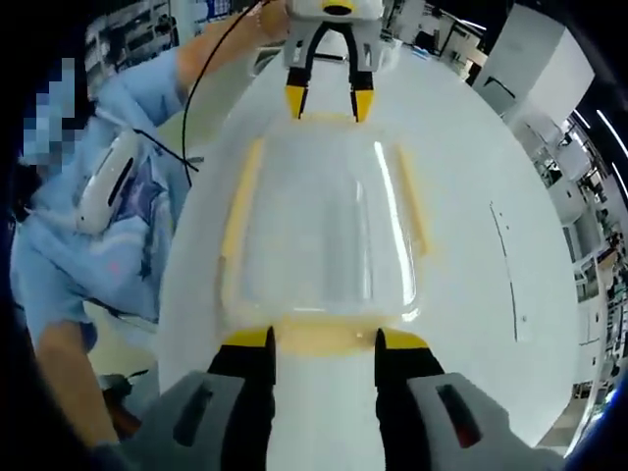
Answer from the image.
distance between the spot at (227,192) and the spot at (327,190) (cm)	14.6
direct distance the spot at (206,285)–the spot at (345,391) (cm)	20.6
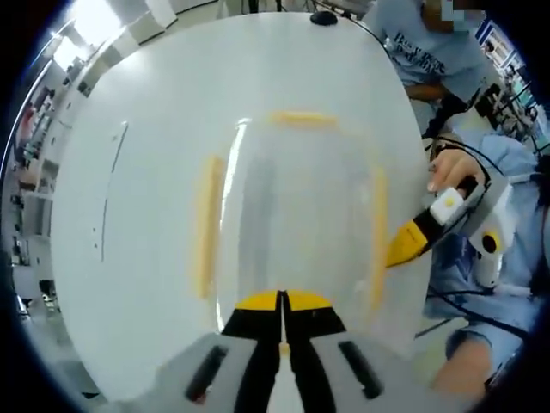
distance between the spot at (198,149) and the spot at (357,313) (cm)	31.2
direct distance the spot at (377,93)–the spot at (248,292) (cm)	36.6
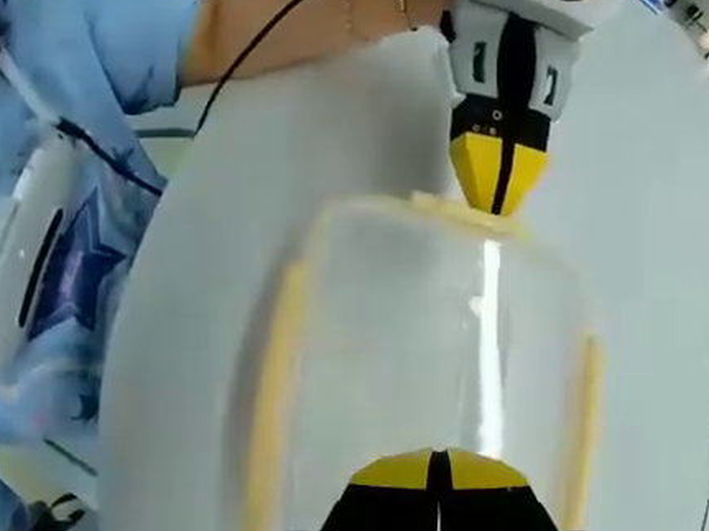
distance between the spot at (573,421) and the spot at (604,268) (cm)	13.6
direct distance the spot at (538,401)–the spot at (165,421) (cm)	25.1
